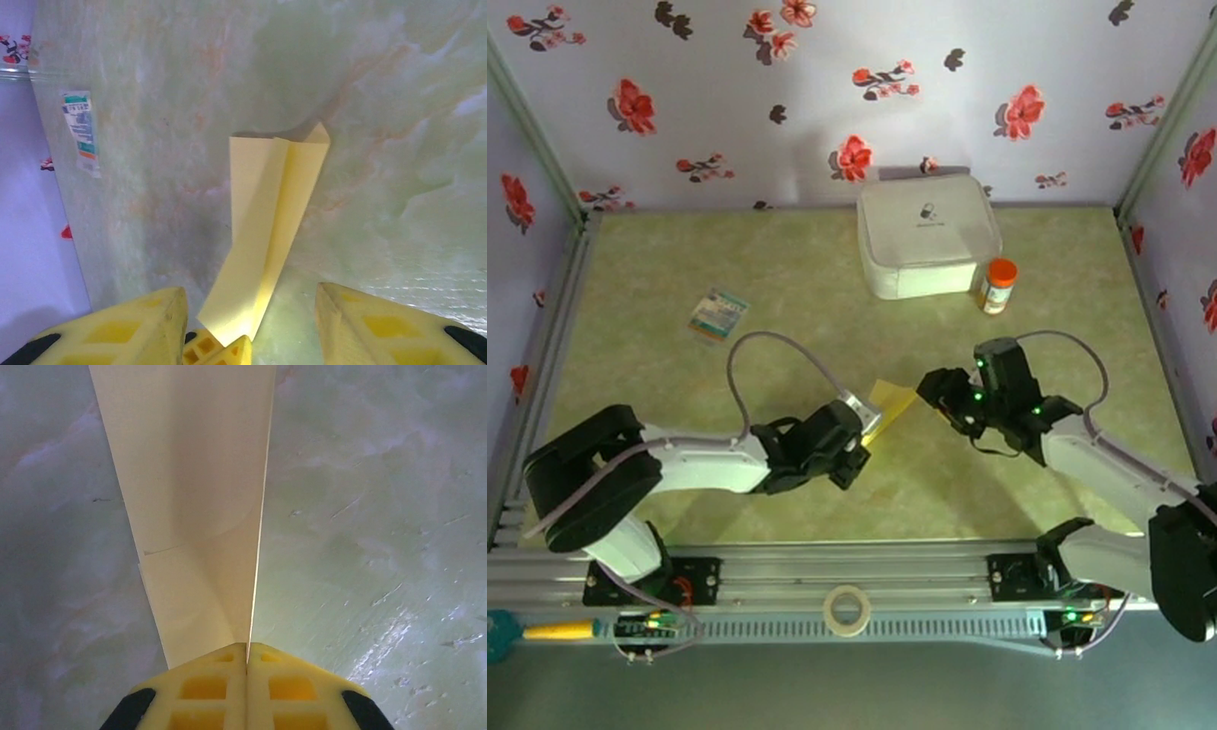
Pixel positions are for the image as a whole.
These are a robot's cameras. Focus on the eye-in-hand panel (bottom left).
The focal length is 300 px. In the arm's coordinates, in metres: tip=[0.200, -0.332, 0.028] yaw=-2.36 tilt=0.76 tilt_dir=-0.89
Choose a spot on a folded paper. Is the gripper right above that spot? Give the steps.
Folded paper: pixel (198, 479)
Spot straight below the gripper: (243, 638)
Error right in the image ≈ -0.019 m
Error up in the image ≈ 0.061 m
Image right, in the arm's axes = (cos(yaw), sin(yaw)) = (cos(-2.36), sin(-2.36)) = (-0.710, -0.704)
Image up, in the arm's axes = (-sin(yaw), cos(yaw)) = (0.704, -0.710)
Move = error right · image right + error up · image up = -0.019 · (-0.710, -0.704) + 0.061 · (0.704, -0.710) = (0.056, -0.030) m
New position = tip + move = (0.200, -0.332) + (0.056, -0.030) = (0.256, -0.362) m
Length of the move = √(0.056² + (-0.030)²) = 0.064 m
Lined up (within 0.02 m)? 0.064 ≥ 0.02, so no
